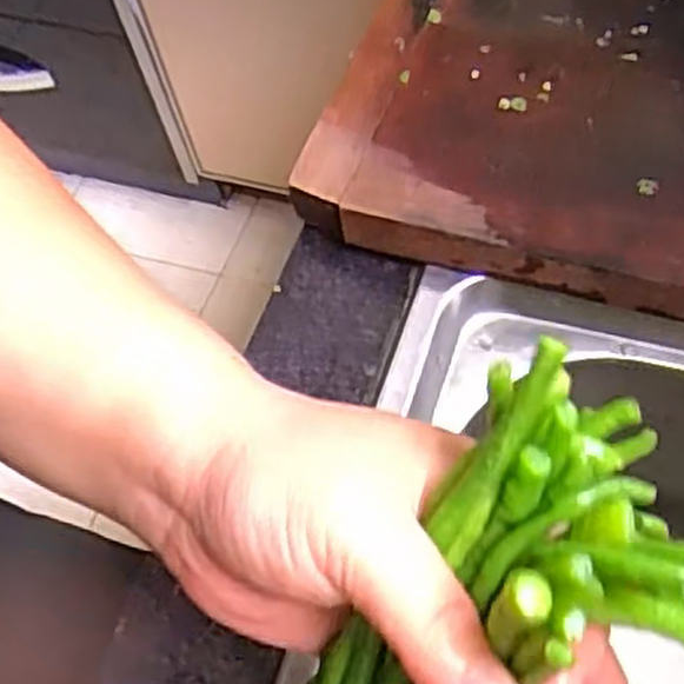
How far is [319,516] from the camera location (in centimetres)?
20.7

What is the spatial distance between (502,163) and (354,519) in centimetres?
25.2

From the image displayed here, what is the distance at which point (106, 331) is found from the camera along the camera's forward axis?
0.25 m

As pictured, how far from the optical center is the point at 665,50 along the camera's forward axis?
44.7 cm

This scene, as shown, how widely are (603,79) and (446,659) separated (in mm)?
329

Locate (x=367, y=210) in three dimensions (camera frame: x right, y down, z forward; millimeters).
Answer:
(12, -58, 407)

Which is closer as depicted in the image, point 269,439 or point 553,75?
point 269,439

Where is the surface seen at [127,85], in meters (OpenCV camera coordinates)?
(-0.291, -0.352, 1.288)

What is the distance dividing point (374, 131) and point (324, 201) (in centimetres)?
4.7

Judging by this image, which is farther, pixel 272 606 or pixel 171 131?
pixel 171 131

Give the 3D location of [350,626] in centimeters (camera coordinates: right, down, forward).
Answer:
(0.3, 7.4, 24.9)

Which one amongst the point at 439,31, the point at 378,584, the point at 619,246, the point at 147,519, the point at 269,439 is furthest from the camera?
the point at 439,31

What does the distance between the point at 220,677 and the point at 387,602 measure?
0.17 metres

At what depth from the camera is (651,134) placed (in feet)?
1.37

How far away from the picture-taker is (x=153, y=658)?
0.35 meters

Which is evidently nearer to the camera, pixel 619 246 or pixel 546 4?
pixel 619 246

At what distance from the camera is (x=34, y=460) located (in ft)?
0.87

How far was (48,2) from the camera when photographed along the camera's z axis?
1.21m

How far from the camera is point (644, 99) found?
43.1 cm

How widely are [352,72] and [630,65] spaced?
139 millimetres

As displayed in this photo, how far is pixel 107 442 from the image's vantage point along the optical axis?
246 mm

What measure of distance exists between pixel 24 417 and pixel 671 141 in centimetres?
30.4

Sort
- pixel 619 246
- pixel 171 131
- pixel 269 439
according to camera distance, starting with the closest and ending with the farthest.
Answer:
pixel 269 439 < pixel 619 246 < pixel 171 131
